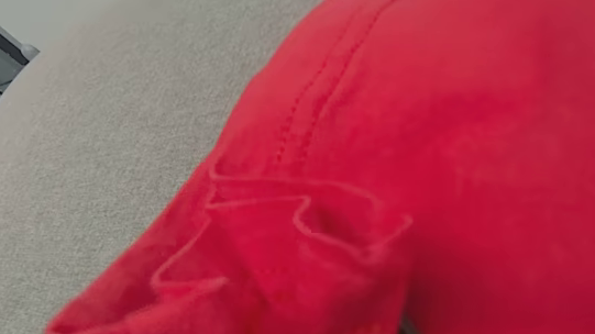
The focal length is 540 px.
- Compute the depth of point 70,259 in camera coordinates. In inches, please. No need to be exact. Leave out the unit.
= 9
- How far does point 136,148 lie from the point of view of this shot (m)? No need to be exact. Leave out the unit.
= 0.24
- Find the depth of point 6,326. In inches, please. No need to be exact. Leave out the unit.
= 9
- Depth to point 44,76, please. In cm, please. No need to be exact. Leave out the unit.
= 42
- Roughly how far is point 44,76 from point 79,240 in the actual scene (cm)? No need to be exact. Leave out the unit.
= 25
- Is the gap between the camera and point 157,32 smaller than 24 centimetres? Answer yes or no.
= no
